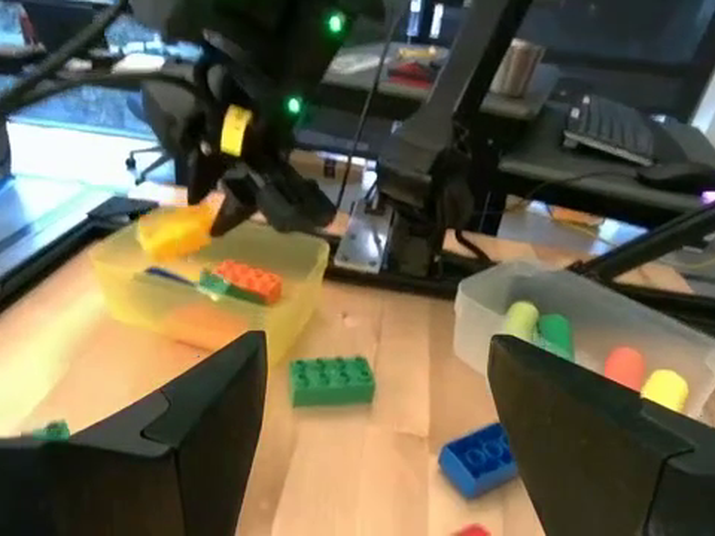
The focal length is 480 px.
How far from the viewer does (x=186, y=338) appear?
0.405 meters

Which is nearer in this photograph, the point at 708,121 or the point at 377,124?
the point at 377,124

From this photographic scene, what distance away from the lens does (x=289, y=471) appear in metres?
0.317

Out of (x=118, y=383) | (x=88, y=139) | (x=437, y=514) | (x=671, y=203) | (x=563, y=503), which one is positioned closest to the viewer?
(x=563, y=503)

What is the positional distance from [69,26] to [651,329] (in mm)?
2282

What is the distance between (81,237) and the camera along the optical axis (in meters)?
0.511

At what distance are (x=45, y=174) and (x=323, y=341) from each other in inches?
120.70

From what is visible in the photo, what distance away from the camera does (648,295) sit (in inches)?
21.14

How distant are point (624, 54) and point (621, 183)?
2.628m

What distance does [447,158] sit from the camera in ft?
1.483

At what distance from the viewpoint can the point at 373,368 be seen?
1.357 ft

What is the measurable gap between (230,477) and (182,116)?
25.3 cm

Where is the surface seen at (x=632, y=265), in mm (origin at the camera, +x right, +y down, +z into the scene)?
(255, -2, 467)

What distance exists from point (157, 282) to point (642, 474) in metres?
0.370

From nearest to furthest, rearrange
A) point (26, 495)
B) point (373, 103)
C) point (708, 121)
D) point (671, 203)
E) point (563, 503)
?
point (26, 495), point (563, 503), point (671, 203), point (373, 103), point (708, 121)

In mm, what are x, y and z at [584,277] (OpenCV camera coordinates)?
(217, 10, 478)

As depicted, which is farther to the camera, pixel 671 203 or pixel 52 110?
pixel 52 110

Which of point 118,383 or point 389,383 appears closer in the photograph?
point 118,383

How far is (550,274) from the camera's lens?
1.579ft

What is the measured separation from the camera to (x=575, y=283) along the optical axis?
0.467 m

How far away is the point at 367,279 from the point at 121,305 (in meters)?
0.246

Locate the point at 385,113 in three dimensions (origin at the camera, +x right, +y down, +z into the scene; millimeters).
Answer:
(44, -254, 802)

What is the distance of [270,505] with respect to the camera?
0.965ft
